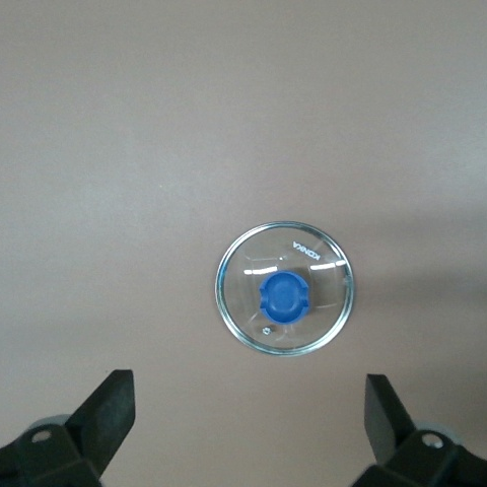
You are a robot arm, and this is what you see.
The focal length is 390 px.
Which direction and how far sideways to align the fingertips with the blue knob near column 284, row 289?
0.020 metres right

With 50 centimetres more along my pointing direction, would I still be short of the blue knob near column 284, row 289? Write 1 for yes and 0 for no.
0

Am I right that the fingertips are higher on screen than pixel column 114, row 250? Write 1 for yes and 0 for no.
0

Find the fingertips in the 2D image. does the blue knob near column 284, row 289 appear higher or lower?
higher

